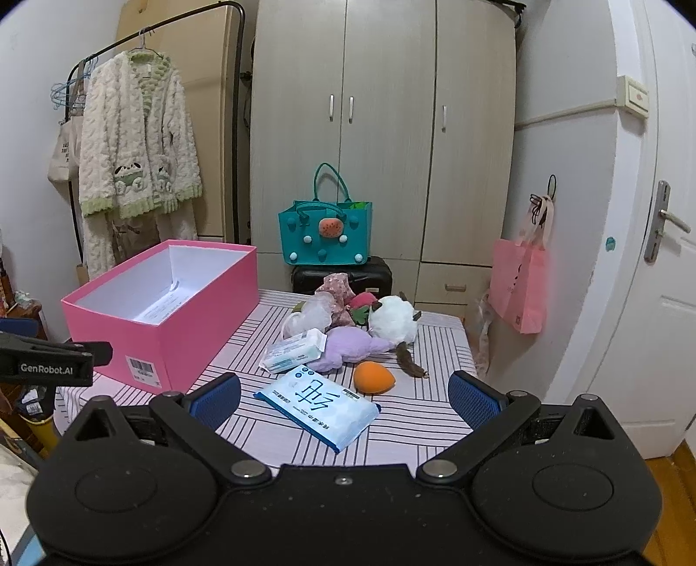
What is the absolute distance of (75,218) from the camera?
1148mm

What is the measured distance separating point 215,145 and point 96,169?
563mm

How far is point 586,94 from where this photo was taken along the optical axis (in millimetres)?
553

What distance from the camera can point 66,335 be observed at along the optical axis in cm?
121.8

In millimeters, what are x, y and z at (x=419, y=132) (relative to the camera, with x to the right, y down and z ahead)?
(279, -623, 1058)

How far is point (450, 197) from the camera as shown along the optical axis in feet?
3.818

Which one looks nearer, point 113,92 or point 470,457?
point 470,457

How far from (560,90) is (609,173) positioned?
1.312ft

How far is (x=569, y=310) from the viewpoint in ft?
2.332

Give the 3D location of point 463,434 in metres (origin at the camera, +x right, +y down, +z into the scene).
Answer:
(0.136, 0.150, 0.327)

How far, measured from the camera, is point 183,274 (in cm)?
58.0

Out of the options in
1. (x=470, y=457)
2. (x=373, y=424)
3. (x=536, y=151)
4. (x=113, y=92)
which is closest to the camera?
(x=470, y=457)

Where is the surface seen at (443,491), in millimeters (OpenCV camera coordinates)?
(20, 38, 54)

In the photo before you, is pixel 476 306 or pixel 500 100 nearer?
pixel 500 100

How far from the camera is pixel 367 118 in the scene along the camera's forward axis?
41.14 inches

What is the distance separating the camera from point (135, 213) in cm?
91.9

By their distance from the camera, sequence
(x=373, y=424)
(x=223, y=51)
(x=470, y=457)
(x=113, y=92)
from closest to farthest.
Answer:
(x=470, y=457), (x=373, y=424), (x=113, y=92), (x=223, y=51)

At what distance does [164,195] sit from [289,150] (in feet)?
1.676

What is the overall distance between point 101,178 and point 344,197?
0.866m

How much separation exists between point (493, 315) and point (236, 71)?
1522 mm

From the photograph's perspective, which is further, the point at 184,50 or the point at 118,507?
the point at 184,50

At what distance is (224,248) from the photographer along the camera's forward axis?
54.1 cm

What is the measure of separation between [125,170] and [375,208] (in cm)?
92.4
